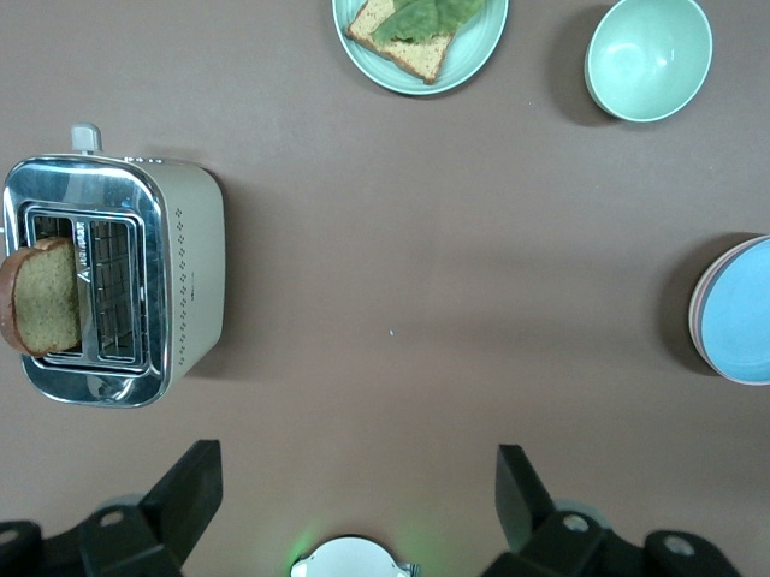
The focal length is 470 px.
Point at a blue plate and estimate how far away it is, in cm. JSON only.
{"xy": [739, 315], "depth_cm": 59.1}
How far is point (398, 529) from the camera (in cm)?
71.1
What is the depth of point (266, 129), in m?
0.576
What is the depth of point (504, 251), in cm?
61.0
